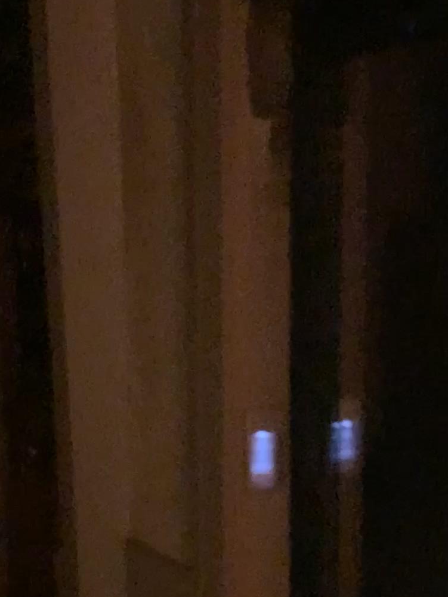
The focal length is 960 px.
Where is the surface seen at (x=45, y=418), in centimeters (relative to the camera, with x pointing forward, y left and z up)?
(372, 70, -47)

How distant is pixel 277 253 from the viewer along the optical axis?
2218 mm

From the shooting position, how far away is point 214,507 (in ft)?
7.24

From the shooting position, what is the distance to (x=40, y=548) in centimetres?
372

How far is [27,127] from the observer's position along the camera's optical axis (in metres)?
3.40

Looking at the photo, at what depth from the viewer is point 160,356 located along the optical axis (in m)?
2.44

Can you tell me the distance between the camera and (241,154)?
7.10ft

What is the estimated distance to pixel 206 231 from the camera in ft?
7.22

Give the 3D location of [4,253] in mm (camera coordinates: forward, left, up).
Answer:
(3767, 851, 174)

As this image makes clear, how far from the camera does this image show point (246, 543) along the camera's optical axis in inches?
86.9

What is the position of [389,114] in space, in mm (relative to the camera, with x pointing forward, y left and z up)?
(1986, -332, 367)

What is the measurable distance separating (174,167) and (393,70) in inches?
23.9

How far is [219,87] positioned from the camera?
7.06ft
